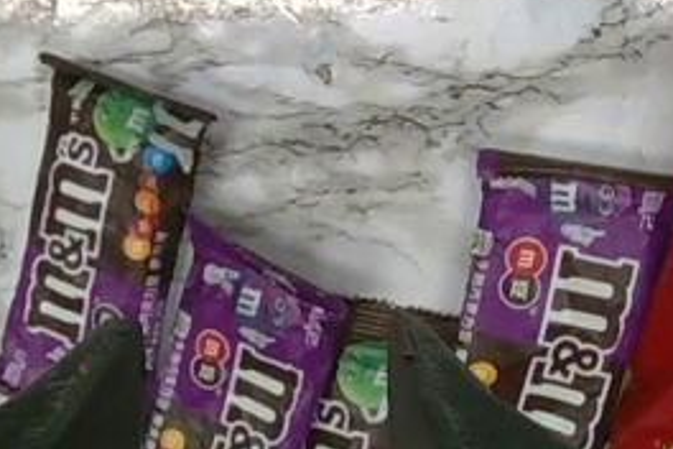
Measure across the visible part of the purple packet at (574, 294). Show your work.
Actual size ≈ 5.1 cm
Edges: (472, 259), (641, 318)
Size in the image = √((641 − 472)² + (318 − 259)²) = 179 px
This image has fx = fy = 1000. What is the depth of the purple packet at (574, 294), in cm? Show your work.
Depth = focal length × actual size / size in the image = 1000 × 5.1 / 179 = 28.5 cm
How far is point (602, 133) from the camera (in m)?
0.298
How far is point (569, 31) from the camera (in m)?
0.297
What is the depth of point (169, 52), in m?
0.329
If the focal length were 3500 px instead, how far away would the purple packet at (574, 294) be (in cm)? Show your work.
Depth = focal length × actual size / size in the image = 3500 × 5.1 / 179 = 99.7 cm
